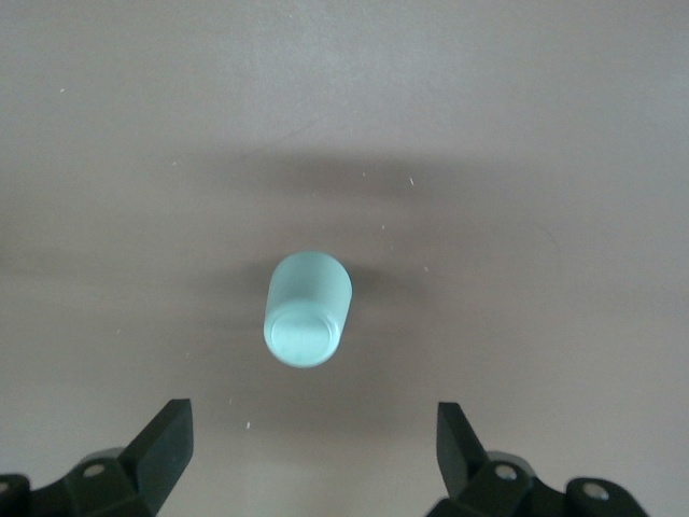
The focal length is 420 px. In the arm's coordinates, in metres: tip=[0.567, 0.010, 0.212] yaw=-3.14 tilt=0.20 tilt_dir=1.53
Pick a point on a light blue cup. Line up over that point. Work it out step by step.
Light blue cup: pixel (309, 293)
Where the gripper would land: (334, 253)
Error right in the picture ≈ -0.017 m
Error up in the picture ≈ -0.009 m
Picture right, in the arm's axes = (cos(yaw), sin(yaw)) = (cos(-3.14), sin(-3.14)) = (-1.000, -0.002)
Picture up, in the arm's axes = (-sin(yaw), cos(yaw)) = (0.002, -1.000)
Move = error right × picture right + error up × picture up = -0.017 × (-1.000, -0.002) + (-0.009) × (0.002, -1.000) = (0.017, 0.009) m
Target = tip + move = (0.567, 0.010) + (0.017, 0.009) = (0.584, 0.019) m
Length of the move = √(0.017² + 0.009²) = 0.019 m
Lined up already (within 0.02 m)? 0.019 < 0.02, so yes
